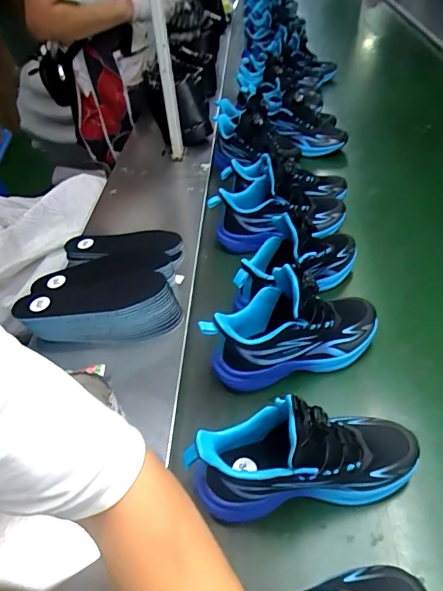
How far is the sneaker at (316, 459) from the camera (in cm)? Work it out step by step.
Edge pixels: (186, 466), (413, 434)
Real size across the line of sight: about 23.7 cm
Size in pixels = sqrt((413 - 186)^2 + (466 - 434)^2) = 229 px
Focal length: about 430 px
Distance from the camera = focal length * real size / size in pixels = 430 * 23.7 / 229 = 44.5 cm
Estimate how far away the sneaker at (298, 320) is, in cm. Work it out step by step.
Edge pixels: (212, 362), (375, 308)
Real size across the line of sight: about 23.0 cm
Size in pixels = sqrt((375 - 212)^2 + (362 - 308)^2) = 172 px
Distance from the camera = focal length * real size / size in pixels = 430 * 23.0 / 172 = 57.5 cm
